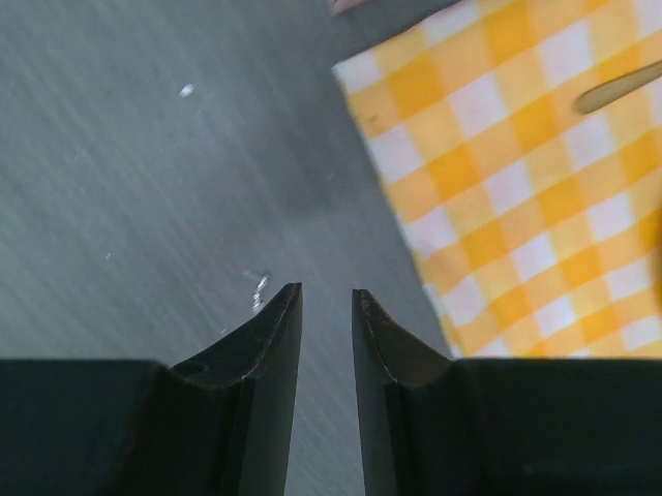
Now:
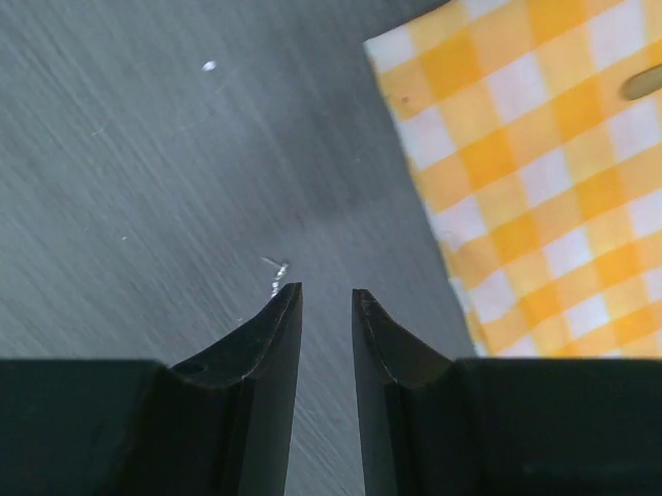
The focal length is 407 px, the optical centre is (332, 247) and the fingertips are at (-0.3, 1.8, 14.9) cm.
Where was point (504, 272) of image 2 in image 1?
[474, 277]
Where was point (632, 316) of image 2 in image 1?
[597, 315]
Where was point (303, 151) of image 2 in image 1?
[279, 168]
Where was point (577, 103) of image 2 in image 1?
[535, 118]
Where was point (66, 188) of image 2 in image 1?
[51, 209]
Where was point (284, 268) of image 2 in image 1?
[265, 279]
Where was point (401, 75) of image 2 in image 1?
[369, 96]
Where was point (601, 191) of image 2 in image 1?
[562, 199]
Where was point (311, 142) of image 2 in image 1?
[286, 160]
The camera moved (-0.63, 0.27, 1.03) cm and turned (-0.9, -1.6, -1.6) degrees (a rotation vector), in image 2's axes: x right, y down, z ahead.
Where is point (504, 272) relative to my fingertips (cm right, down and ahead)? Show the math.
Match in image 1: (474, 277)
Lens distortion: small
Without the rotation = (474, 277) rotated by (0.9, 1.6, 1.6) degrees = (486, 275)
Parallax in x = 486 - 504 = -18 px
Pixels from centre = 486 - 332 = 154 px
Depth = (focal length × move right - pixels from centre × move ahead) / parallax = (407 × (-0.63) - 154 × 1.03) / (-18) = (-256.41 - 158.62) / (-18) = -415.03 / (-18) = 23.1 cm
Right of the camera = (x - centre x) × depth / focal length = (504 - 332) × 23.1 / 407 = 9.8 cm
Down from the camera = (y - centre y) × depth / focal length = (272 - 247) × 23.1 / 407 = 1.4 cm
Offset = (right, down, depth) - fingertips = (9.8, 1.4, 23.1) - (-0.3, 1.8, 14.9) = (10.1, -0.4, 8.2) cm
Between the fingers? no
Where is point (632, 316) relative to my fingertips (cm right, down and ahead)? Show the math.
Match in image 1: (597, 315)
Lens distortion: small
Without the rotation = (597, 315) rotated by (0.9, 1.6, 1.6) degrees = (611, 317)
Parallax in x = 611 - 632 = -21 px
Pixels from centre = 611 - 332 = 279 px
Depth = (focal length × move right - pixels from centre × move ahead) / parallax = (407 × (-0.63) - 279 × 1.03) / (-21) = (-256.41 - 287.37) / (-21) = -543.78 / (-21) = 25.9 cm
Right of the camera ≈ 19.4 cm
Down from the camera ≈ 4.5 cm
Offset = (right, down, depth) - fingertips = (19.4, 4.5, 25.9) - (-0.3, 1.8, 14.9) = (19.7, 2.7, 11.0) cm
Between the fingers? no
